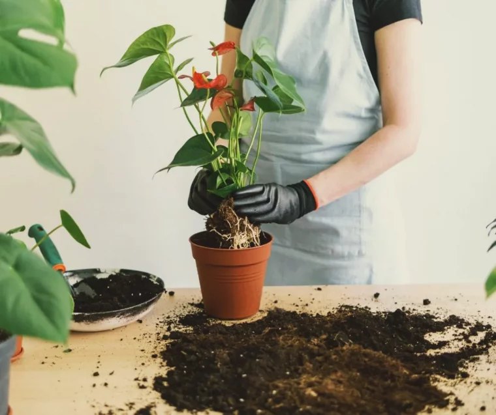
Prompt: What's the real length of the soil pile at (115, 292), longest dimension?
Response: about 0.5 ft

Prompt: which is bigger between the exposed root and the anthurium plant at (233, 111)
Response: the anthurium plant

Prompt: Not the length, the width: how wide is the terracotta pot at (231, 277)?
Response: about 0.5 ft

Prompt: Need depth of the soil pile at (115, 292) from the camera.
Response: about 4.7 ft

